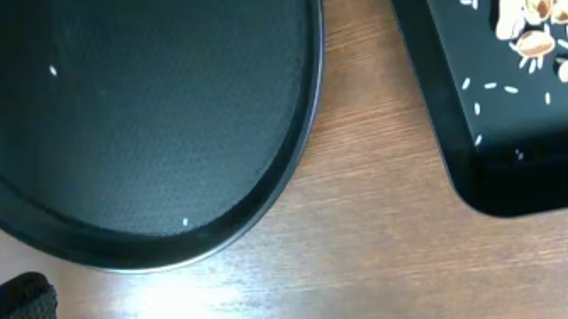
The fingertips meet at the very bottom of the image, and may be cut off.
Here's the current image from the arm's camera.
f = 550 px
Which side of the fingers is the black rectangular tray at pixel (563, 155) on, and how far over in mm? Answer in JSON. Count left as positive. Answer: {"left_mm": -131}
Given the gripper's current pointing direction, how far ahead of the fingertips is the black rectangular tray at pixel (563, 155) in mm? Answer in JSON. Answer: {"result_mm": 180}
